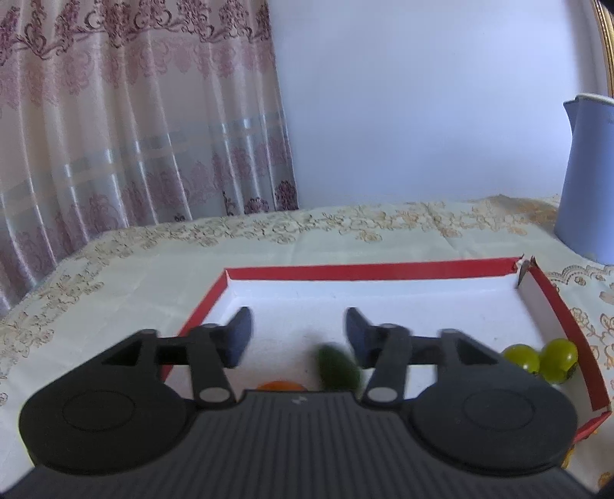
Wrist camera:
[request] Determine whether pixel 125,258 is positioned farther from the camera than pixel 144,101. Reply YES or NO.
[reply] NO.
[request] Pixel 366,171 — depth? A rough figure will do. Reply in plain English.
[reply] It's 103 centimeters away.
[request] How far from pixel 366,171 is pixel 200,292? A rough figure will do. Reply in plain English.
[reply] Close to 87 centimeters.
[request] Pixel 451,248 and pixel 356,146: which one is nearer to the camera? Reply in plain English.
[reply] Pixel 451,248 is in front.
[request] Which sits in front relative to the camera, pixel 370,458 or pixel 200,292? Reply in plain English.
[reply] Pixel 370,458 is the nearer one.
